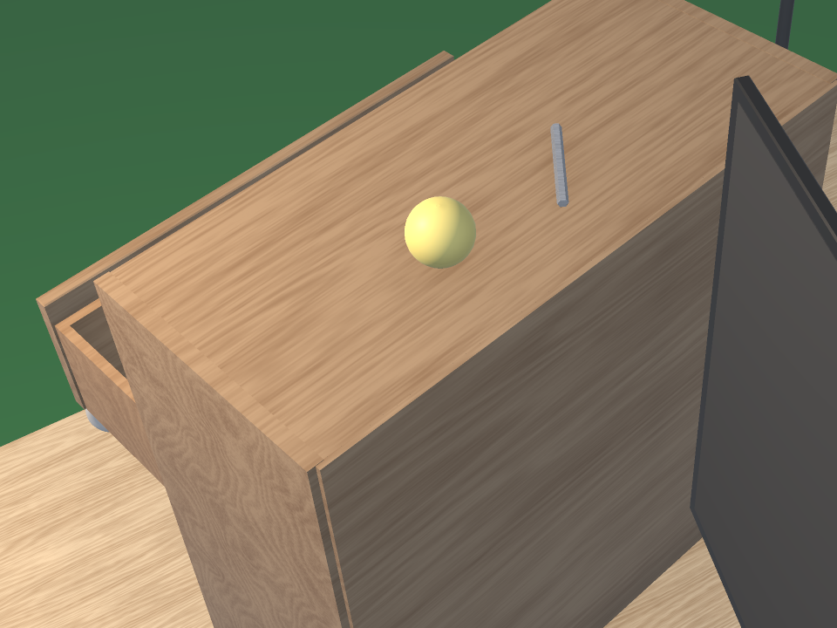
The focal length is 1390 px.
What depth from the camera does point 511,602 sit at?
36.40 inches

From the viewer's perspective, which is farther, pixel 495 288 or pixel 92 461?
pixel 92 461

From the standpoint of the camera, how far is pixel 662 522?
103.9 cm

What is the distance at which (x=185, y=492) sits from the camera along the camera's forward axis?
2.951ft

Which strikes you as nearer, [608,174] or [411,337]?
[411,337]

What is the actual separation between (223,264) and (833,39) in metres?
2.55

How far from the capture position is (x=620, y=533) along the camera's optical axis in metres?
0.99

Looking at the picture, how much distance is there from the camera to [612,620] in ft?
3.51

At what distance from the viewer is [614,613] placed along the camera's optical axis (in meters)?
1.07

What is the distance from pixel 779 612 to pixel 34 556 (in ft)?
2.08

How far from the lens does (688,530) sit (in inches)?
42.72

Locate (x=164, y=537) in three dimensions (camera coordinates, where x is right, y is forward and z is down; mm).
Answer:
(-211, 1157, 186)

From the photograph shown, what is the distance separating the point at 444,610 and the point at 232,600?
17.9 cm

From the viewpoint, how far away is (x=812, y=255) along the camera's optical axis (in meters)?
0.64

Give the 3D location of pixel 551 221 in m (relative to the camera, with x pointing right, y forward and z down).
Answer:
(0.076, 0.800, -0.053)

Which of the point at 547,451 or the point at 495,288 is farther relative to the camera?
the point at 547,451

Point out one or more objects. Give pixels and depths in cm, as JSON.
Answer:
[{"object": "ball", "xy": [440, 232], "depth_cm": 75.1}]

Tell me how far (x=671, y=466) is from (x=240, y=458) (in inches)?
14.37
